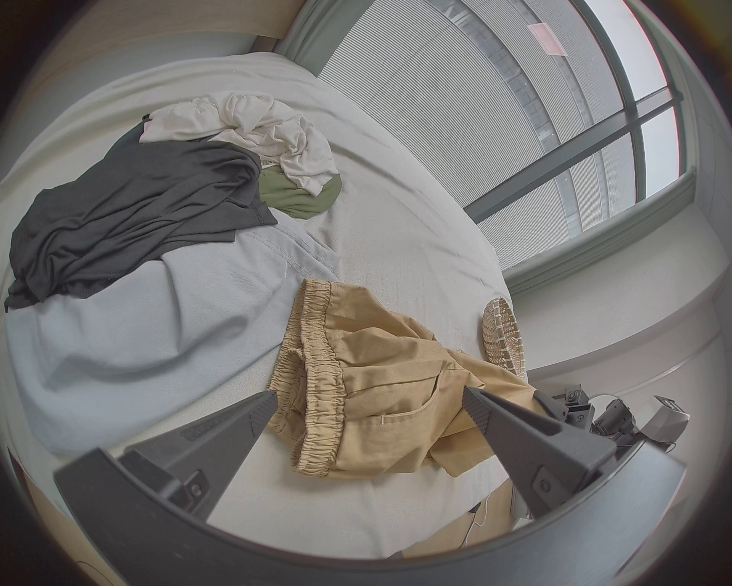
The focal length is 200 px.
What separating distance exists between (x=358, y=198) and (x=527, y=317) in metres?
2.043

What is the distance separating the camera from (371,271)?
1.108 feet

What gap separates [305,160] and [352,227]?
0.142 m

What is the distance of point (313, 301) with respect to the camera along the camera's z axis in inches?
8.26

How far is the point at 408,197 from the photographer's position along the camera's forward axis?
0.566 metres

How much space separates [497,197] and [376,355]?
1525 millimetres

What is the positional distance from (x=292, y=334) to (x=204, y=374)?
0.097 metres

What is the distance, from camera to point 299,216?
282 mm

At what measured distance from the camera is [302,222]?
0.283 m

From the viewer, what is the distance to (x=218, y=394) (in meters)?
0.141

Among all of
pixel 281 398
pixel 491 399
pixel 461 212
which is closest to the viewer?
pixel 491 399

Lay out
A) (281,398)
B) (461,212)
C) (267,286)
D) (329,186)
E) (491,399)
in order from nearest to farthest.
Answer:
(491,399)
(281,398)
(267,286)
(329,186)
(461,212)

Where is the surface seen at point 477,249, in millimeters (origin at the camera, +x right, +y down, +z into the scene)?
(590, -229, 946)

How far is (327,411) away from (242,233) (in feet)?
0.635

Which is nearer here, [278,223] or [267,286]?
[267,286]

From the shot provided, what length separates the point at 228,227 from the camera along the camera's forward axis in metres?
0.176

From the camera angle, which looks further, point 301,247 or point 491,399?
point 301,247

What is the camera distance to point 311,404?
0.134 meters

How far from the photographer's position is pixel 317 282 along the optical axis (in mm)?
215

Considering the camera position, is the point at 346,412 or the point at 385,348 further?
the point at 385,348

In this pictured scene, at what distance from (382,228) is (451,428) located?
380 mm

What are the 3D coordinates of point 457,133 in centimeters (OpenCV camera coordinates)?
(54.6, -94.4, 90.3)

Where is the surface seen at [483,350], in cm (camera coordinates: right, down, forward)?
(34.4, 16.7, 51.2)
